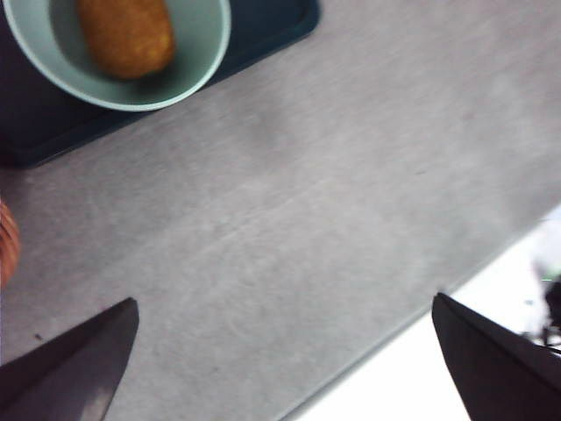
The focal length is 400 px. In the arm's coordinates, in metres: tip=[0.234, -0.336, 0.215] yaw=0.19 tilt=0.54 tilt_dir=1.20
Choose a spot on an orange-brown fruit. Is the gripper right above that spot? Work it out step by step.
Orange-brown fruit: at (126, 35)
Spot straight below the gripper: (213, 271)
Gap right in the image: about -0.061 m
Gap up in the image: about 0.147 m
Image right, in the arm's axes = (cos(yaw), sin(yaw)) = (cos(0.19), sin(0.19)) = (0.982, 0.189)
Image up, in the arm's axes = (-sin(yaw), cos(yaw)) = (-0.189, 0.982)
Move = gap right * image right + gap up * image up = -0.061 * (0.982, 0.189) + 0.147 * (-0.189, 0.982) = (-0.088, 0.133) m
Target = tip + move = (0.234, -0.336) + (-0.088, 0.133) = (0.146, -0.203) m
Length of the move = sqrt((-0.088)^2 + 0.133^2) = 0.159 m
Lined up (within 0.02 m)? 0.159 >= 0.02, so no
